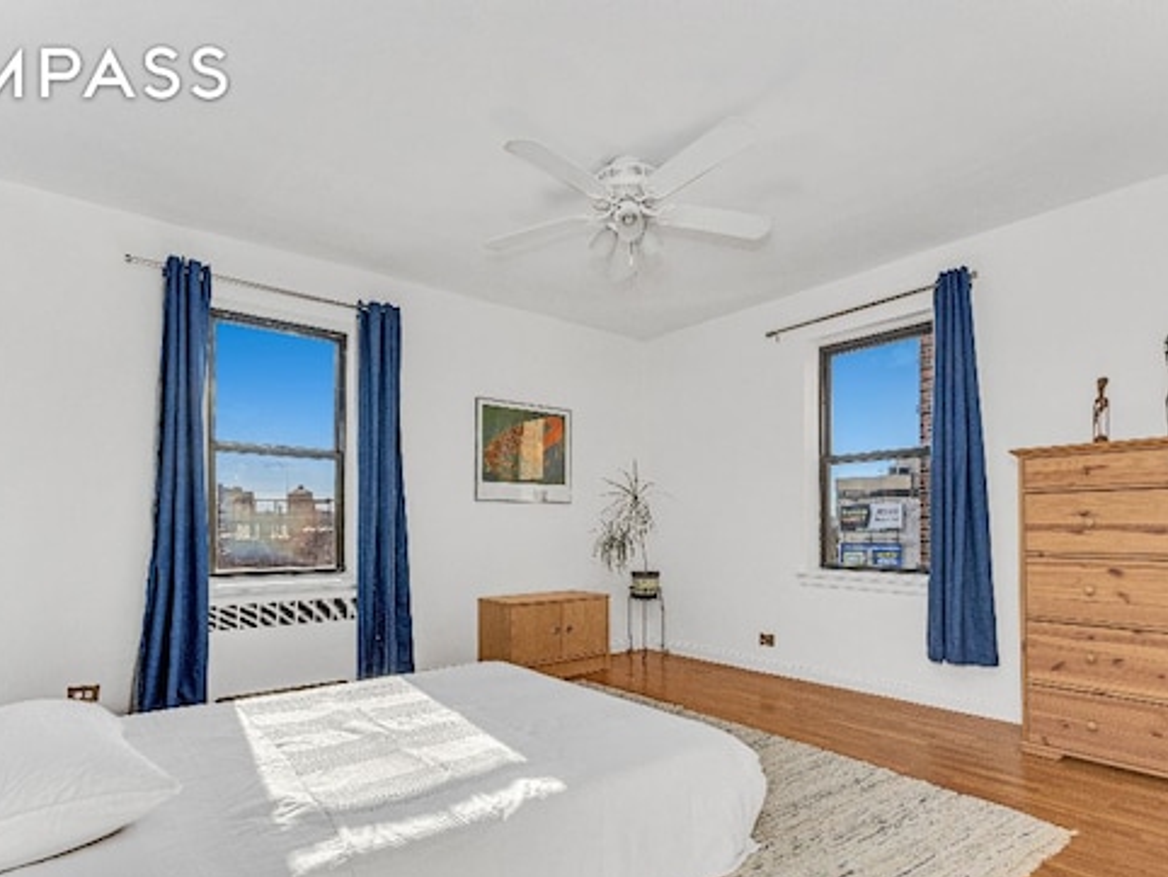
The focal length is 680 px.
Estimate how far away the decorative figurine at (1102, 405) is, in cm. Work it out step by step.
Edge pixels: (1101, 376), (1101, 441)
True span ≈ 32.5 cm
Apparent span = 441 - 376 = 65 px
Distance = focal length * true span / apparent span = 680 * 32.5 / 65 = 340.0 cm
